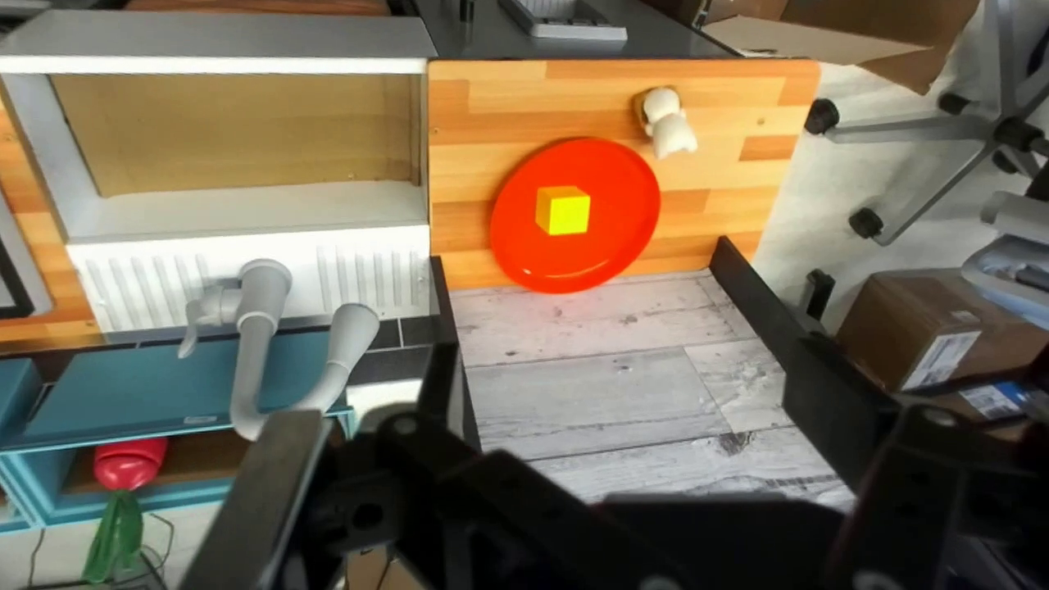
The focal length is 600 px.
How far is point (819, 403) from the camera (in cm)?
13.5
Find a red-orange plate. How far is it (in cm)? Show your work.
Location: (551, 263)
Edges: (495, 255), (654, 175)
Size in the image = sqrt((654 - 495)^2 + (255 - 175)^2) = 178 px
Actual size: about 19.1 cm
Distance from the camera = focal length * actual size / size in the image = 600 * 19.1 / 178 = 64.4 cm
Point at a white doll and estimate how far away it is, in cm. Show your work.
Location: (668, 129)
Edges: (652, 89), (677, 151)
Size in the image = sqrt((677 - 652)^2 + (151 - 89)^2) = 67 px
Actual size: about 6.6 cm
Distance from the camera = focal length * actual size / size in the image = 600 * 6.6 / 67 = 59.1 cm
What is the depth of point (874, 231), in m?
1.374
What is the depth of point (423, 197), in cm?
66.0
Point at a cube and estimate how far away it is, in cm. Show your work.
Location: (562, 201)
Edges: (536, 211), (588, 211)
Size in the image = 588 - 536 = 52 px
Actual size: about 5.5 cm
Distance from the camera = focal length * actual size / size in the image = 600 * 5.5 / 52 = 63.5 cm
